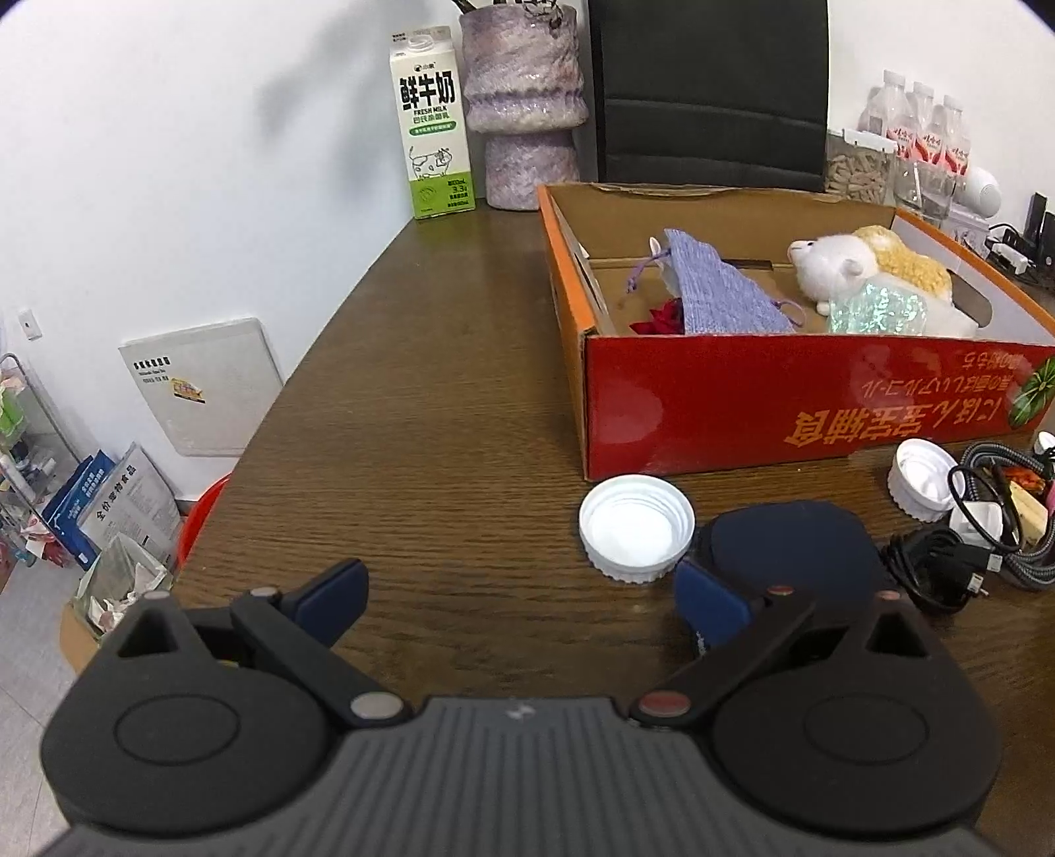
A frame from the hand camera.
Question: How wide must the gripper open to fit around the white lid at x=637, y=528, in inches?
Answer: About 1.6 inches.

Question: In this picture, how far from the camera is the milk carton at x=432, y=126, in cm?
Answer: About 45.6 centimetres.

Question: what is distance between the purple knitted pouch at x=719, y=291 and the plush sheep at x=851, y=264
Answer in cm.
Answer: About 12.7 centimetres.

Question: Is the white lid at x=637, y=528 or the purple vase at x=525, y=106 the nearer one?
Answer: The white lid.

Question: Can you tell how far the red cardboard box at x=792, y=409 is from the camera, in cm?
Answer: About 17.4 centimetres.

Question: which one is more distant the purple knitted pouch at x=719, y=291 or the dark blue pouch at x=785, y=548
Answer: The purple knitted pouch.

